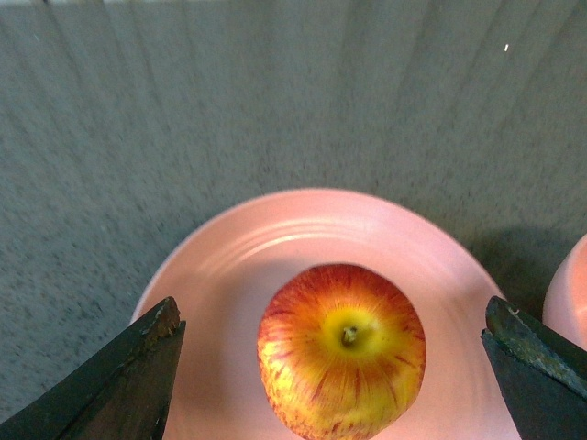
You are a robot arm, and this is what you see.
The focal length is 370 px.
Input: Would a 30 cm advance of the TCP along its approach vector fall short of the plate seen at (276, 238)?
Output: No.
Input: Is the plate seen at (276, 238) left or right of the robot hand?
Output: Confirmed: left.
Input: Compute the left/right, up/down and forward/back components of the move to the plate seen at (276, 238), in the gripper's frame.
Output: Shift 1.9 cm left, 5.1 cm down and 11.4 cm forward.
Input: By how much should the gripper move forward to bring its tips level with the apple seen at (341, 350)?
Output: 1.6 cm in the pointing direction.
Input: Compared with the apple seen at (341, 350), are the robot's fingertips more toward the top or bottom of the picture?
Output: The robot's fingertips are nearer the top of the picture than the apple seen at (341, 350).
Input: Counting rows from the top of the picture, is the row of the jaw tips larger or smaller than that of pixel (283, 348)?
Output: The row number is smaller for the jaw tips.
